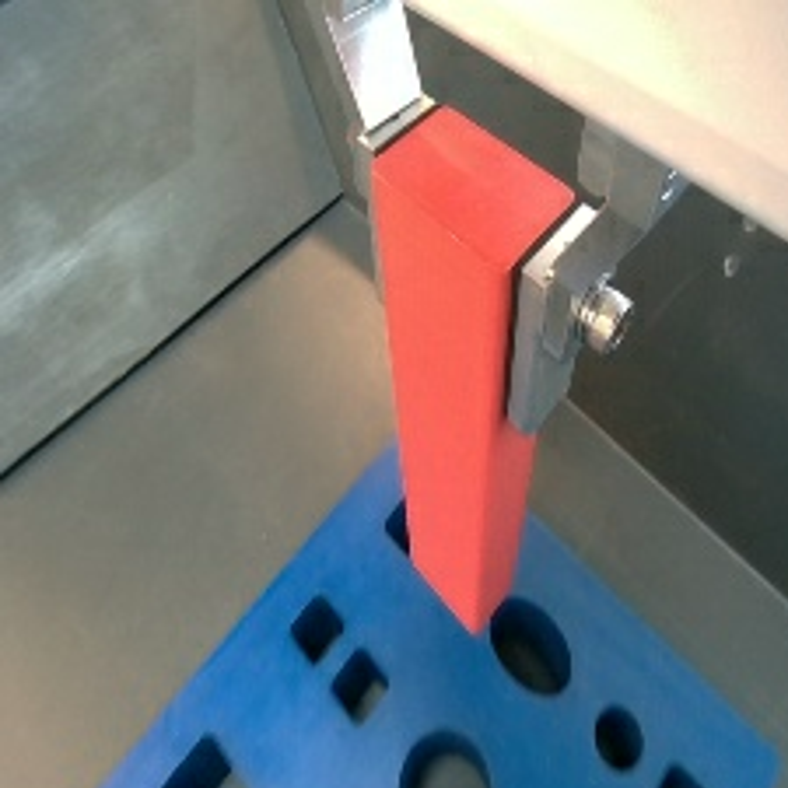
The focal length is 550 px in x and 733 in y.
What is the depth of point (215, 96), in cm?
45.2
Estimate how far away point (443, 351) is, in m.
0.132
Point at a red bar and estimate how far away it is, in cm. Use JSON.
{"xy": [457, 211], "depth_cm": 11.0}
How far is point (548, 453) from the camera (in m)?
0.376
